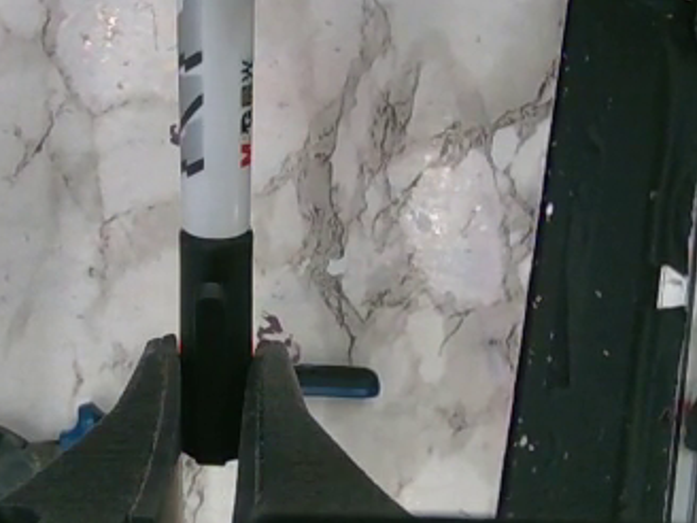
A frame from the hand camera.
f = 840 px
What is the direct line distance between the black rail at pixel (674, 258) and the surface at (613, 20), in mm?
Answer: 98 mm.
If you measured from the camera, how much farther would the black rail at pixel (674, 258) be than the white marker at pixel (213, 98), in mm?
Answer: 223 mm.
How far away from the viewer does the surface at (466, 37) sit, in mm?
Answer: 333 mm.
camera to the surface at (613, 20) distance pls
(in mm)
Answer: 343 mm.
